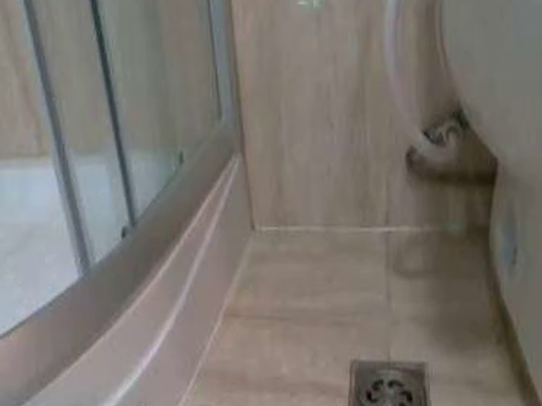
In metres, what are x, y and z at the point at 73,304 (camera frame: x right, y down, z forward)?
(-0.212, 0.082, 0.489)

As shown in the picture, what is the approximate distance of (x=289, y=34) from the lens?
845mm

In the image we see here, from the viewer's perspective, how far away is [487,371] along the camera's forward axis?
2.008 ft

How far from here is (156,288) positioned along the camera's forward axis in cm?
60.2

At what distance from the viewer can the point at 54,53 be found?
0.49 m

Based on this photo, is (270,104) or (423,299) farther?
(270,104)

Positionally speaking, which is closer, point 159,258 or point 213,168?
point 159,258

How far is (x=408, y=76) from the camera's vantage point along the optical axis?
0.83 m

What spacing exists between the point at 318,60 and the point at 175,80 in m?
0.25

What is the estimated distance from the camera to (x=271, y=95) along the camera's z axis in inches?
34.67

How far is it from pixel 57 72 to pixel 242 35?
0.42 m

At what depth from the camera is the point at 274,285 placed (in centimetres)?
80.9

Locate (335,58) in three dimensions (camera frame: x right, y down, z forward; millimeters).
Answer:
(109, -182, 842)

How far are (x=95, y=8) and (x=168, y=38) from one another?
0.839ft

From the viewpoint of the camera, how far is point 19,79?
0.93 metres

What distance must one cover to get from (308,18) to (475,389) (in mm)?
510

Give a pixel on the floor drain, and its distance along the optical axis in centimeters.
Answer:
[388, 393], 60.1 centimeters

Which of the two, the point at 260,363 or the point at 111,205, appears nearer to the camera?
the point at 111,205
